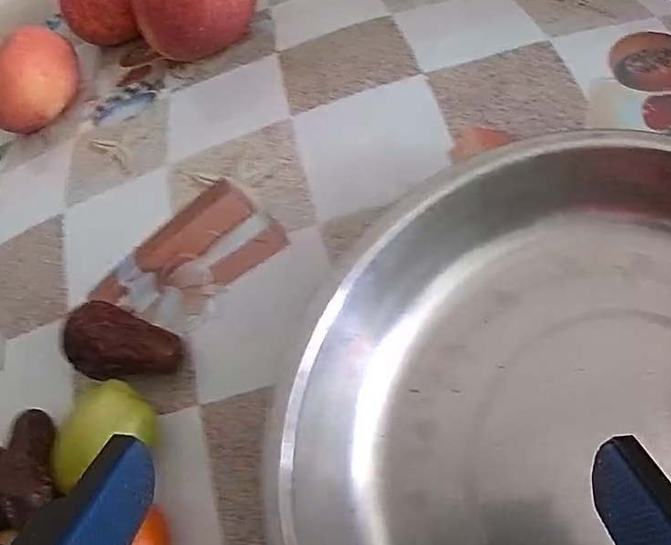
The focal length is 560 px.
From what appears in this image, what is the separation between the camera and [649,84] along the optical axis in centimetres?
22.2

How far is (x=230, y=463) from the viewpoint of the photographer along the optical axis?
205 mm

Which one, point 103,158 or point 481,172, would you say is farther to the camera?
point 103,158

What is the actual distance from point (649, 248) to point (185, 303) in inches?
7.72

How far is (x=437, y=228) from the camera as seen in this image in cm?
19.9

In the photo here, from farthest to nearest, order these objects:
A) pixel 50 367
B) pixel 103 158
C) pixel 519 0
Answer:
pixel 103 158 → pixel 519 0 → pixel 50 367

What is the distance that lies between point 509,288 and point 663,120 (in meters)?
0.111

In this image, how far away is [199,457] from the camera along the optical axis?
0.686 ft

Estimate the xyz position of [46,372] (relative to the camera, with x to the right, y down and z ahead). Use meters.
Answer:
(-0.143, 0.048, 0.246)

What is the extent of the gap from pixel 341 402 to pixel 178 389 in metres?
0.077

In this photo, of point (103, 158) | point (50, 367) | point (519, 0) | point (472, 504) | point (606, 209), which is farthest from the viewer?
point (103, 158)

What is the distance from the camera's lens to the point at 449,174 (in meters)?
0.197

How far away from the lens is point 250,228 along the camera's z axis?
0.245 meters

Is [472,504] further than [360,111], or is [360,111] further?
[360,111]

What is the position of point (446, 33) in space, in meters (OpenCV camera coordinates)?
(0.056, -0.124, 0.265)

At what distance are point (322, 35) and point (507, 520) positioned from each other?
0.260 meters

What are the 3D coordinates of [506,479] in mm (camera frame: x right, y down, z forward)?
(59, 72, 177)

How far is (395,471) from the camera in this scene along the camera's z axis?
187 mm

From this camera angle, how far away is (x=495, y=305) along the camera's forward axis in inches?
8.05

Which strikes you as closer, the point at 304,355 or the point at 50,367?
the point at 304,355

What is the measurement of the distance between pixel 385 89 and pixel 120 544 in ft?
0.738

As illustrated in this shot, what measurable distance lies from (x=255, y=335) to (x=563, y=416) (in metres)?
0.124

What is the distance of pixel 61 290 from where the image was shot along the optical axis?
0.262 meters
